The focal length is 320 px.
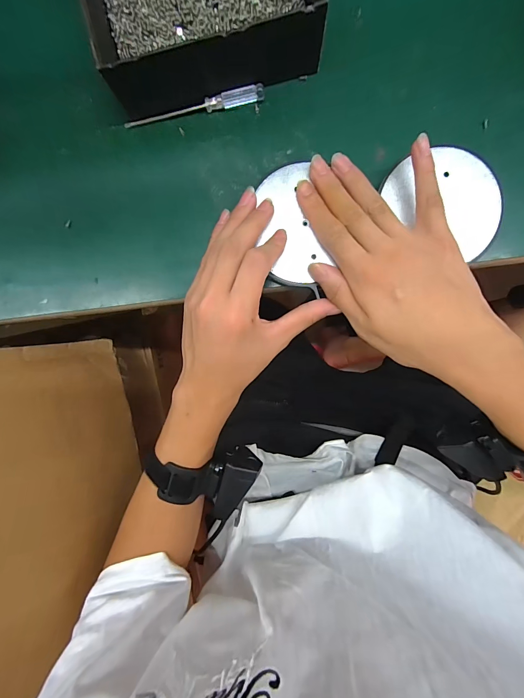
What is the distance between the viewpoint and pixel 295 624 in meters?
0.212

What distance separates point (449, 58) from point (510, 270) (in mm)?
290

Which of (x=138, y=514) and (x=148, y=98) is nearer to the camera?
(x=148, y=98)

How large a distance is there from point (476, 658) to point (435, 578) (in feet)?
0.202

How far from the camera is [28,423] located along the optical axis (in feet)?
0.948

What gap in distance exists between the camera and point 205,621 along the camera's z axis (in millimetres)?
240

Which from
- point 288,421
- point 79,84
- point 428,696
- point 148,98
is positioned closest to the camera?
point 428,696

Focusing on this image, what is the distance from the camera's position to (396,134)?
26.0 centimetres

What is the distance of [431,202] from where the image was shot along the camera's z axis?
234 mm

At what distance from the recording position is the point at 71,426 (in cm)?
32.1

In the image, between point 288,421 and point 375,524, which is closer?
point 375,524

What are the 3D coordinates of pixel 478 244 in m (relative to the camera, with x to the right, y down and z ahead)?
(0.172, -0.083, 0.256)

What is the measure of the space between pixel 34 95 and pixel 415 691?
50.0cm

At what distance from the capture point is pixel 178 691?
0.195 metres

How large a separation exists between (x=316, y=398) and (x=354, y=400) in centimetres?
5.3

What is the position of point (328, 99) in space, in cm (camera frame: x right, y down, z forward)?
(5.4, -20.5, 26.4)

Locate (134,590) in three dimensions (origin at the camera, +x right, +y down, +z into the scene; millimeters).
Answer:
(-107, 203, 270)

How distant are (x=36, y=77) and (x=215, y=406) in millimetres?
324

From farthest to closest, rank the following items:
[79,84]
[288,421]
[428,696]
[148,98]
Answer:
[288,421], [79,84], [148,98], [428,696]

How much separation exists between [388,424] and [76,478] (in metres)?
0.369

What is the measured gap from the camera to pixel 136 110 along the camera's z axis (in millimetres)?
258

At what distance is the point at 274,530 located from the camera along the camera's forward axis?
35.1 centimetres
